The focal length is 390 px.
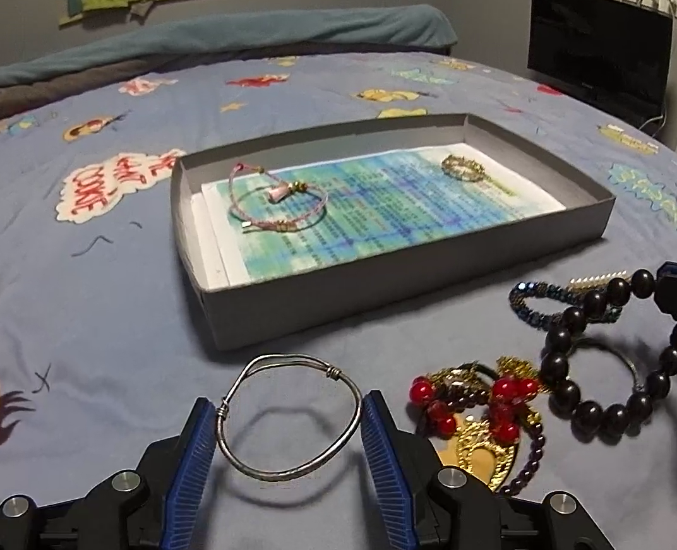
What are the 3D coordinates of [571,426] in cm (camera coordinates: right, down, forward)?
(10.4, 6.2, 13.8)

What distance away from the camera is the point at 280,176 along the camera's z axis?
319mm

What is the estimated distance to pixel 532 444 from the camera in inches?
5.24

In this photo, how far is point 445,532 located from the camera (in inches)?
2.49

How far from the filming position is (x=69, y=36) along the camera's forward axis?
1441mm

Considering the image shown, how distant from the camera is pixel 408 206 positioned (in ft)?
0.911

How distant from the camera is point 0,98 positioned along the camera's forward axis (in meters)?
0.695

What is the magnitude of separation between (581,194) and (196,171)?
315 mm

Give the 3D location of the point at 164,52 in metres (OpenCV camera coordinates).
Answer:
(-0.465, -0.646, 0.894)

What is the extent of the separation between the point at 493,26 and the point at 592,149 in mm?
1745

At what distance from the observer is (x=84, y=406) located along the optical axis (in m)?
0.139

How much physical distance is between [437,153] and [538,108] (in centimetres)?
42.0

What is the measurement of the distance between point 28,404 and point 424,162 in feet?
1.130

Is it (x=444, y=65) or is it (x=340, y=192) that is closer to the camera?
(x=340, y=192)

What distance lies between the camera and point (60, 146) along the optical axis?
1.501ft

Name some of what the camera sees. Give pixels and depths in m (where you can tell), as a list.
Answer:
- grey tray [391, 297]: 0.189 m
- thin silver bangle [284, 360]
- blue beaded bracelet [530, 304]
- pink cord bracelet [278, 203]

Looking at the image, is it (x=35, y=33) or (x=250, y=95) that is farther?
(x=35, y=33)

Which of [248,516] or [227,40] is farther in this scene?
[227,40]
